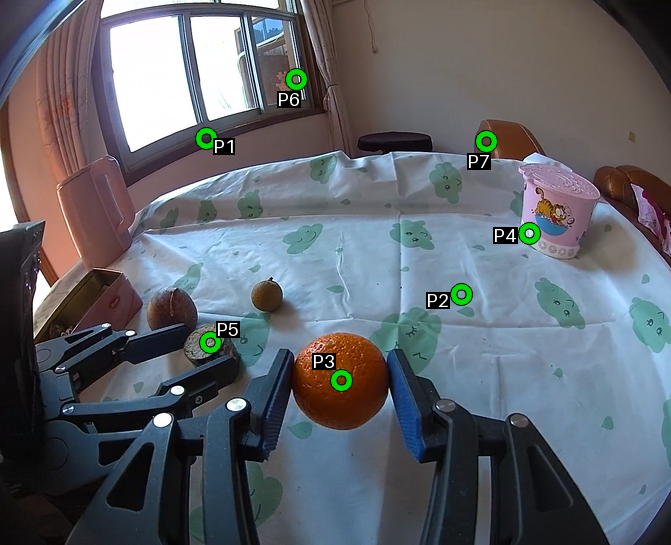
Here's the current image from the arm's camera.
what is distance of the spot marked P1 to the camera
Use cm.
The camera is 113.9 cm from the spot marked P1.
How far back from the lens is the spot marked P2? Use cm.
Maybe 19.2 cm.
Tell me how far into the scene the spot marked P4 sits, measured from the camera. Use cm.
I'd estimate 23.0 cm.
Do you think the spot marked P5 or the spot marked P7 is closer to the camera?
Looks like the spot marked P5.
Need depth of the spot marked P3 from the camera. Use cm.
Maybe 10.1 cm.
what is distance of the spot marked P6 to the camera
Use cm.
165.8 cm, roughly.
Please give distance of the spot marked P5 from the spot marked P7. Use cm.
Roughly 147.2 cm in a straight line.
